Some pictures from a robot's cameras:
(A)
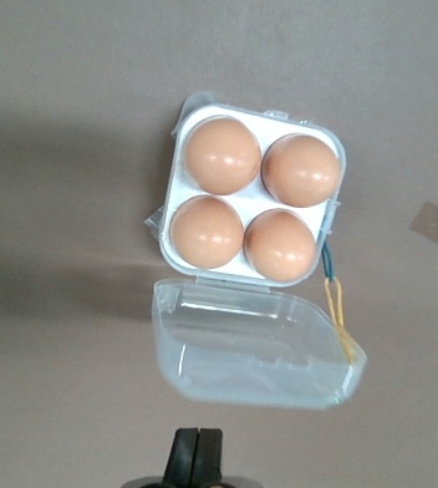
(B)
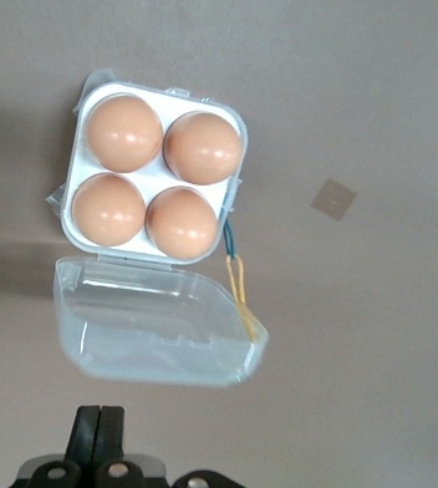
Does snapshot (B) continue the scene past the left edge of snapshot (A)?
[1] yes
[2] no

2

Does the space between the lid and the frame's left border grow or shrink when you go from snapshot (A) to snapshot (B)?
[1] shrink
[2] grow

1

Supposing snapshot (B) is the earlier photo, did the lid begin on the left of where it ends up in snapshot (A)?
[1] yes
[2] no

1

